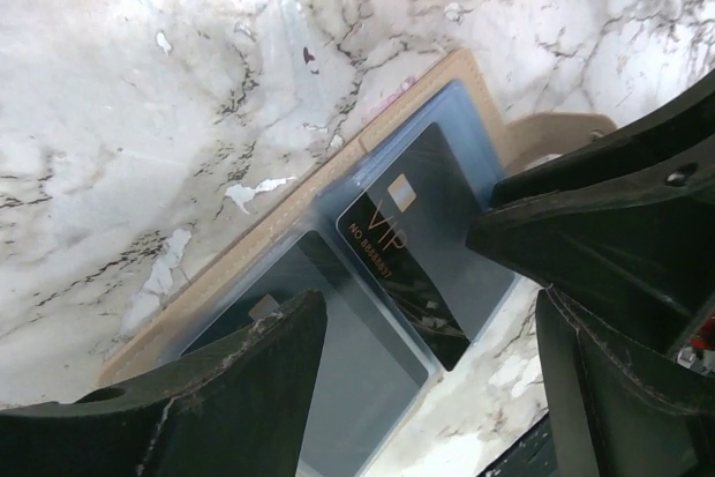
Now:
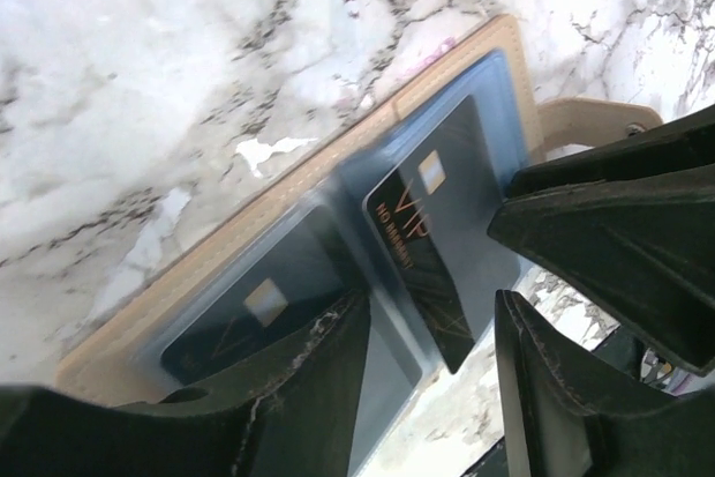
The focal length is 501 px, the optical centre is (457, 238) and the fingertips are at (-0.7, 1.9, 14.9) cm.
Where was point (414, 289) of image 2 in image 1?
[396, 296]
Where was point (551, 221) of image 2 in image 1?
[514, 231]
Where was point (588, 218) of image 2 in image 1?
[546, 226]
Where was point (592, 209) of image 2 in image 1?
[544, 219]
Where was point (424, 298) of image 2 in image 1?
[409, 304]
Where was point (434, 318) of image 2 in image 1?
[422, 321]
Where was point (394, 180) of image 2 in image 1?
[364, 203]
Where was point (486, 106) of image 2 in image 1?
[452, 130]
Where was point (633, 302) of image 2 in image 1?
[601, 297]
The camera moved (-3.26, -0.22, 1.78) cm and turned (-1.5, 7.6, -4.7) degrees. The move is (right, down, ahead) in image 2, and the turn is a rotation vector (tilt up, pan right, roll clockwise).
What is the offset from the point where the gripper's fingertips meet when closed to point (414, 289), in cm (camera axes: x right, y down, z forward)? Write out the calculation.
In image 1: (396, 296)
Lens distortion: small
Corrected for the turn = (396, 296) rotated by (1.5, -7.6, 4.7) degrees = (323, 276)
Disparity in x = 323 - 414 = -91 px
Pixels from centre = 323 - 457 = -134 px
Depth = (focal length * move right - pixels from centre * move ahead) / disparity = (501 * (-3.26) - (-134) * 1.78) / (-91) = (-1633.26 - (-238.52)) / (-91) = -1394.74 / (-91) = 15.3 cm
Right of the camera = (x - centre x) * depth / focal length = (414 - 457) * 15.3 / 501 = -1.3 cm
Down from the camera = (y - centre y) * depth / focal length = (289 - 238) * 15.3 / 501 = 1.6 cm
Offset = (right, down, depth) - fingertips = (-1.3, 1.6, 15.3) - (-0.7, 1.9, 14.9) = (-0.6, -0.3, 0.4) cm
Would the fingertips close on that exact spot? yes
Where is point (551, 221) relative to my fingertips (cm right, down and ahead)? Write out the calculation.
In image 1: (514, 231)
Lens distortion: small
Corrected for the turn = (514, 231) rotated by (1.5, -7.6, 4.7) degrees = (448, 220)
Disparity in x = 448 - 551 = -103 px
Pixels from centre = 448 - 457 = -9 px
Depth = (focal length * move right - pixels from centre * move ahead) / disparity = (501 * (-3.26) - (-9) * 1.78) / (-103) = (-1633.26 - (-16.02)) / (-103) = -1617.24 / (-103) = 15.7 cm
Right of the camera = (x - centre x) * depth / focal length = (551 - 457) * 15.7 / 501 = 2.9 cm
Down from the camera = (y - centre y) * depth / focal length = (221 - 238) * 15.7 / 501 = -0.5 cm
Offset = (right, down, depth) - fingertips = (2.9, -0.5, 15.7) - (-0.7, 1.9, 14.9) = (3.6, -2.4, 0.8) cm
Would the fingertips close on that exact spot? no
